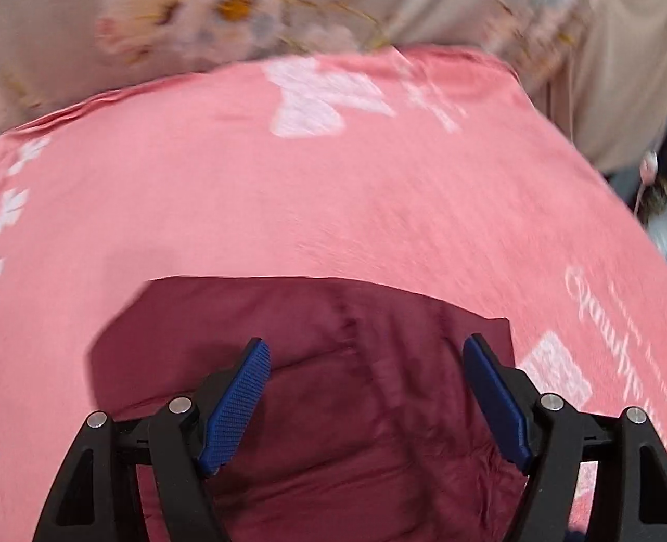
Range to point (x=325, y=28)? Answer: 0.513 meters.
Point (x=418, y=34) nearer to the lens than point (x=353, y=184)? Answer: No.
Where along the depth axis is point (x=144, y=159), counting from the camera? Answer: 0.394 meters.
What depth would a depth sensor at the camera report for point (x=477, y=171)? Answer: 0.412 meters.
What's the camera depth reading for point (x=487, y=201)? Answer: 0.378 meters.
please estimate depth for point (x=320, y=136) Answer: 0.432 meters.
